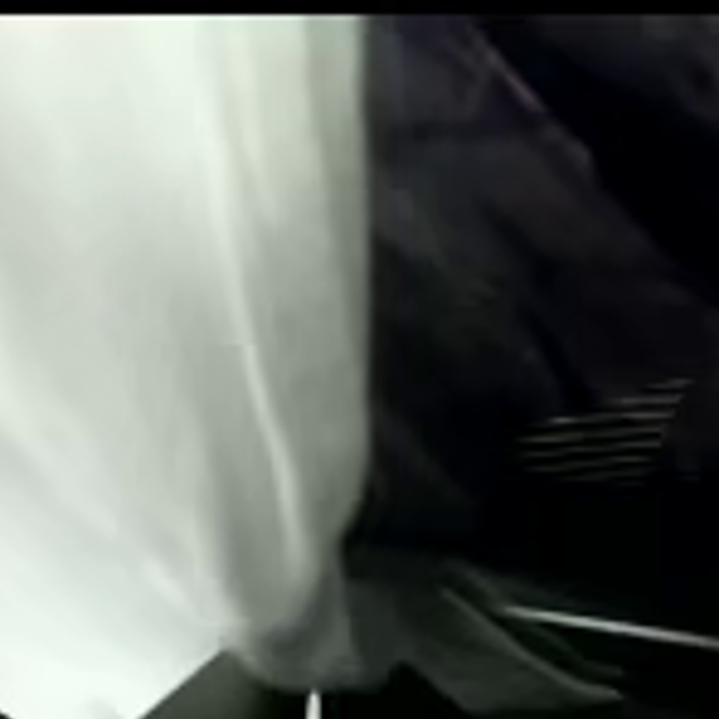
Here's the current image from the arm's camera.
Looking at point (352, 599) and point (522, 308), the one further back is point (352, 599).
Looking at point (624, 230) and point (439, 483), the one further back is point (439, 483).
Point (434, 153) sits 4.6 inches from the camera.
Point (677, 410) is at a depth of 5.1 inches.
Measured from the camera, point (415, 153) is 4.6 inches away.
